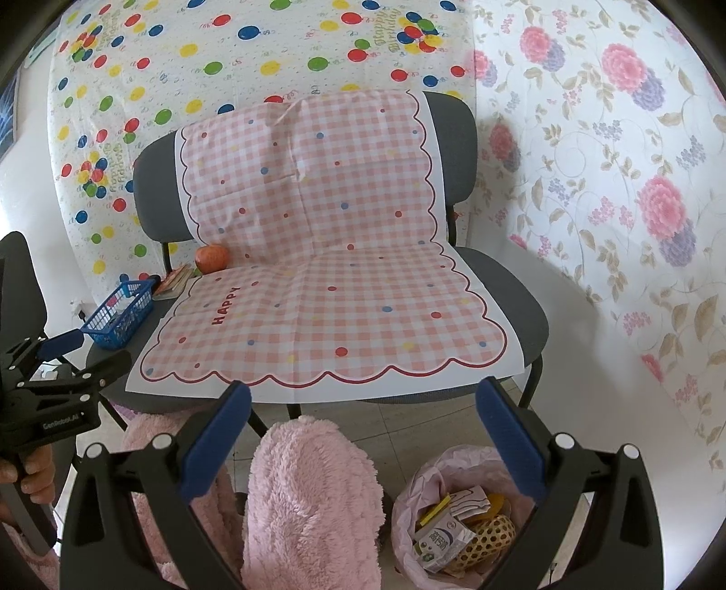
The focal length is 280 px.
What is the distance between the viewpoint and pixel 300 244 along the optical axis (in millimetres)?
601

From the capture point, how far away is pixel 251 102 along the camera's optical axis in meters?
0.522

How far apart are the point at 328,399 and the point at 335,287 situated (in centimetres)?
20.5

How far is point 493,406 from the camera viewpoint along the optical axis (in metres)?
0.090

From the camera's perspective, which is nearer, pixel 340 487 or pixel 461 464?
pixel 340 487

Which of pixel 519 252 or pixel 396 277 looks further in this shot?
pixel 519 252

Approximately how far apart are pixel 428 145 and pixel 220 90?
1.749 feet

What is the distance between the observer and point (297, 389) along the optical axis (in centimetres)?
31.9

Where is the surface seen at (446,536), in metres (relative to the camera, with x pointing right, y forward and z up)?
(0.141, 0.335, -0.386)

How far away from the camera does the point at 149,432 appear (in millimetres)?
277

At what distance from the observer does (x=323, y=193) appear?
0.537m

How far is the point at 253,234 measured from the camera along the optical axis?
22.19 inches

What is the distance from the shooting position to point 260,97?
20.53 inches

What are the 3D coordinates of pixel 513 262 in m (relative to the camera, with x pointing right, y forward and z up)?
(0.438, 0.720, 0.127)

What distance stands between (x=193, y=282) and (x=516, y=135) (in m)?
0.864

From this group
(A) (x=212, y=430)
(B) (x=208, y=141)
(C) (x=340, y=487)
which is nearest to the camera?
(A) (x=212, y=430)
